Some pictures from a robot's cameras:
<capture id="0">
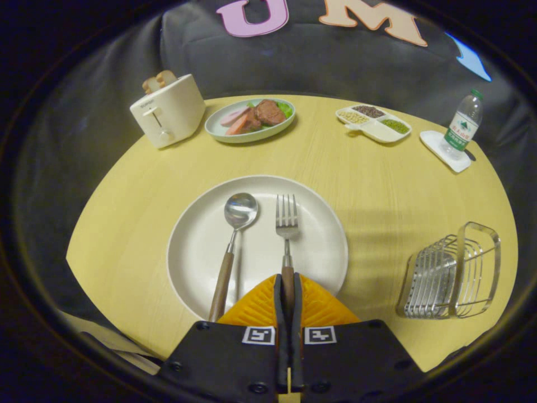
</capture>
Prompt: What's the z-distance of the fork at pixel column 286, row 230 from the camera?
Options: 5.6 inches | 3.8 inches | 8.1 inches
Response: 8.1 inches

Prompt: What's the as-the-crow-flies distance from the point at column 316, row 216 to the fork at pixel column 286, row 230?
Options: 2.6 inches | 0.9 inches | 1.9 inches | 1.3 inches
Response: 1.9 inches

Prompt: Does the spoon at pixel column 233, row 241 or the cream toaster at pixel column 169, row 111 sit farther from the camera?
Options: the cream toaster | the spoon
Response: the cream toaster

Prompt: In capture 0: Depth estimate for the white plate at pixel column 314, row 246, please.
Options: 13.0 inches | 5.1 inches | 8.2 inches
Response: 8.2 inches

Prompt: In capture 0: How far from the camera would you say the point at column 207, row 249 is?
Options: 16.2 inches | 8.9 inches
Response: 8.9 inches

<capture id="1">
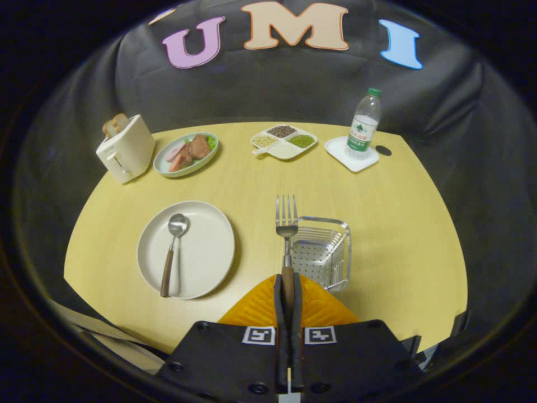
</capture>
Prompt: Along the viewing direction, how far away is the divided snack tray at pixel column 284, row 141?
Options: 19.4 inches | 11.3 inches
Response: 19.4 inches

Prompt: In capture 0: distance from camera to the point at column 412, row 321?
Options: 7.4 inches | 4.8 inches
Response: 4.8 inches

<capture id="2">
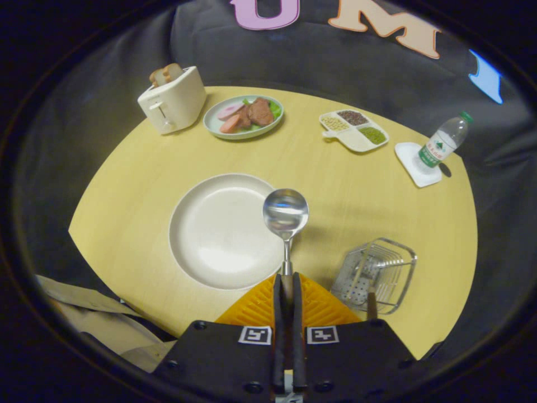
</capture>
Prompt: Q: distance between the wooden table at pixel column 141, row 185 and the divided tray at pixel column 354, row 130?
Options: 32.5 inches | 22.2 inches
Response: 22.2 inches

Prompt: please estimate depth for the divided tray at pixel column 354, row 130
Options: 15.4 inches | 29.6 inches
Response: 15.4 inches

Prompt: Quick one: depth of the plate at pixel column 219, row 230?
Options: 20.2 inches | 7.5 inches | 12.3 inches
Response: 12.3 inches

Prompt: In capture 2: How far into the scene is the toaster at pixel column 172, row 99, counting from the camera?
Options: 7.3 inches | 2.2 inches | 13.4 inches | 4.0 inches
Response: 13.4 inches

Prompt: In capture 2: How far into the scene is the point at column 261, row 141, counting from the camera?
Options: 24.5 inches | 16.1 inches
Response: 16.1 inches

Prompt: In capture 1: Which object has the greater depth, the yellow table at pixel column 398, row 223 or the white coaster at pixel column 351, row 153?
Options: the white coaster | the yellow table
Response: the white coaster

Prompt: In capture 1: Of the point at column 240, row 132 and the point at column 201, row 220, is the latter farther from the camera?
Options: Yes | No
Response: No

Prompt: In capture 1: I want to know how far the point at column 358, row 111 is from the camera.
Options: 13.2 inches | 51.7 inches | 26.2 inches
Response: 13.2 inches

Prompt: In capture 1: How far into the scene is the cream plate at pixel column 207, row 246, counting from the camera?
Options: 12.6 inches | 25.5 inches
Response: 12.6 inches

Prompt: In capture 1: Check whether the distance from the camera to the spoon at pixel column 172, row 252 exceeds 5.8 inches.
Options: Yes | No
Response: Yes

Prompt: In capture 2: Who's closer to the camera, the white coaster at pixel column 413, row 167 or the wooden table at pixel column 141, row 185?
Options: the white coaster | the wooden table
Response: the white coaster

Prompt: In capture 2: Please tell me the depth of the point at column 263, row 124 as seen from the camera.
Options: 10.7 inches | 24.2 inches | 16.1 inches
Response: 16.1 inches

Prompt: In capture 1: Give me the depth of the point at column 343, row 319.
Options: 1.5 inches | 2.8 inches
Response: 2.8 inches

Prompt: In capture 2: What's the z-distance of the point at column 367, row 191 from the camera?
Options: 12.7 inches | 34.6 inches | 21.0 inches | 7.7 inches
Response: 12.7 inches

